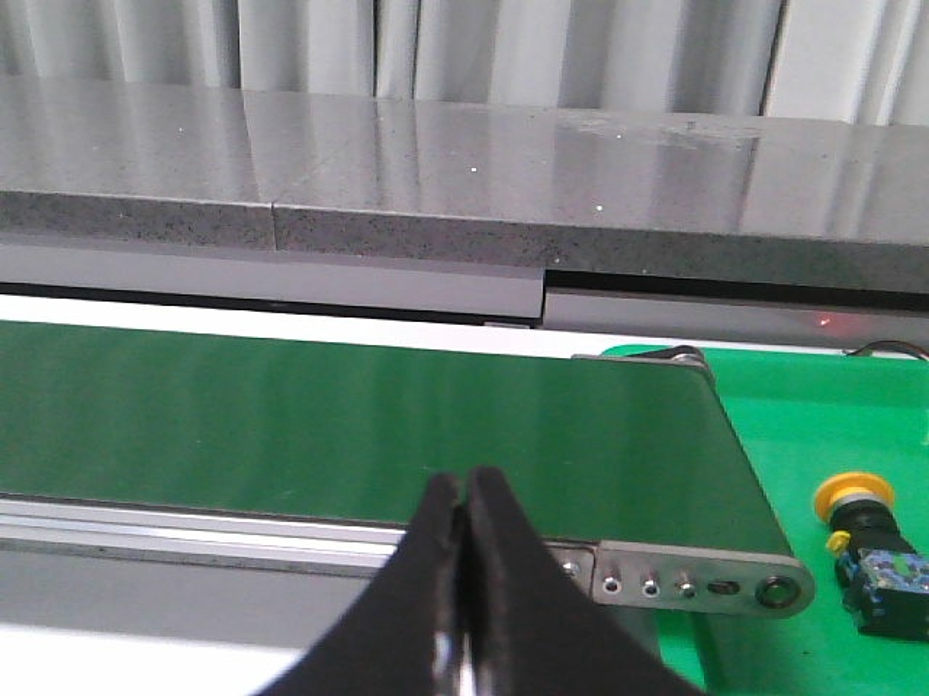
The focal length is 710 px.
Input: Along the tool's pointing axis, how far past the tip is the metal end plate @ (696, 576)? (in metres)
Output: Around 0.123 m to go.
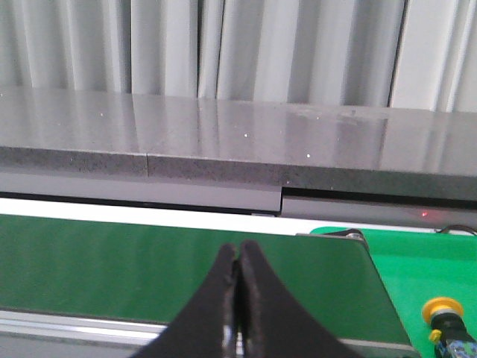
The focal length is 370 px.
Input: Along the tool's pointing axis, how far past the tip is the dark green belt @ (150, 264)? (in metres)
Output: Around 0.199 m to go.
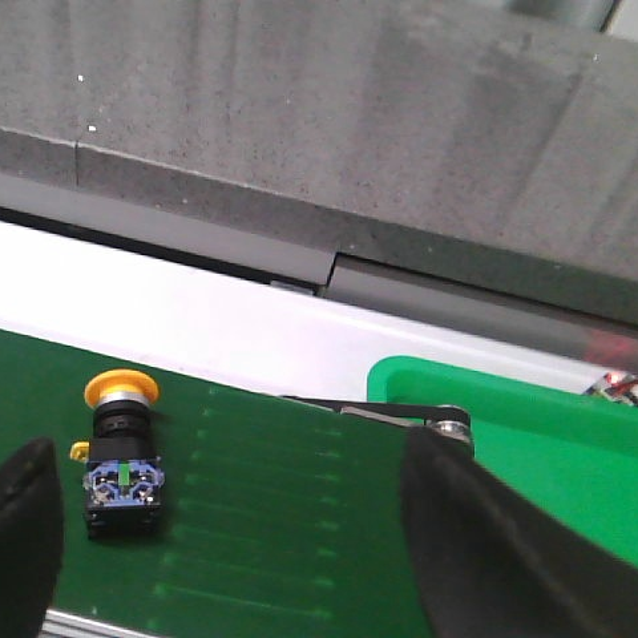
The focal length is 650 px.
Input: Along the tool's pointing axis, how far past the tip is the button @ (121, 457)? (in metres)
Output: Around 0.157 m to go.
